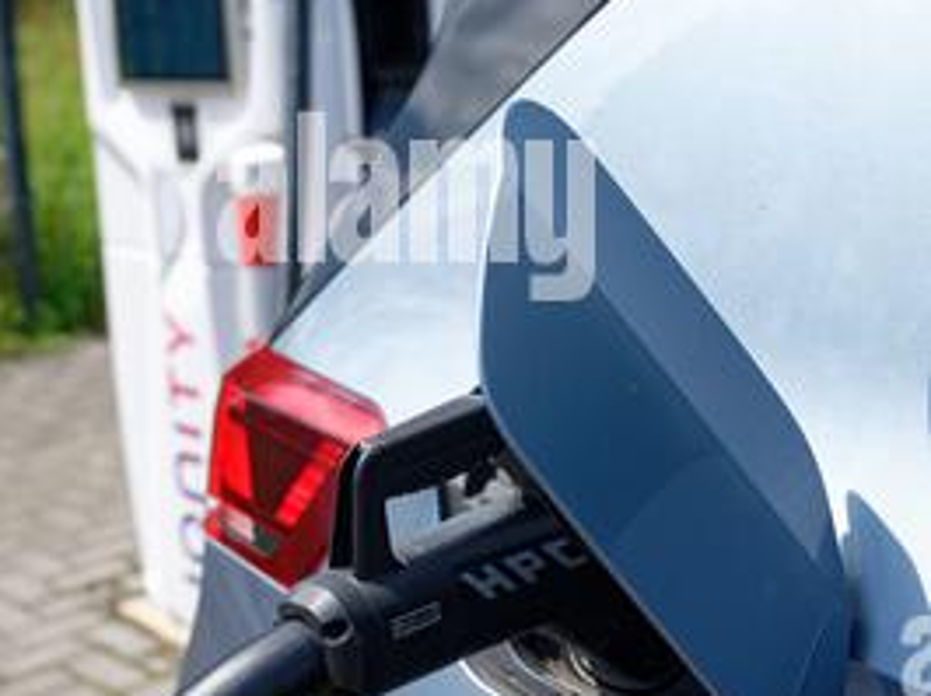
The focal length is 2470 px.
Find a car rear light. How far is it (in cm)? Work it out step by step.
Position in the image: (281, 463)
Endpoints: (271, 575), (292, 361)
Size in pixels = sqrt((292 - 271)**2 + (575 - 361)**2) = 215 px
Actual size ~ 23.5 cm
Distance from the camera = focal length * actual size / size in pixels = 2470 * 23.5 / 215 = 270.0 cm
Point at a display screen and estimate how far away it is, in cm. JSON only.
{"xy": [169, 8], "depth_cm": 417.4}
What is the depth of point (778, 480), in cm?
232.4
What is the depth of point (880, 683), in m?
2.287
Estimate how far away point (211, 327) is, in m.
4.158
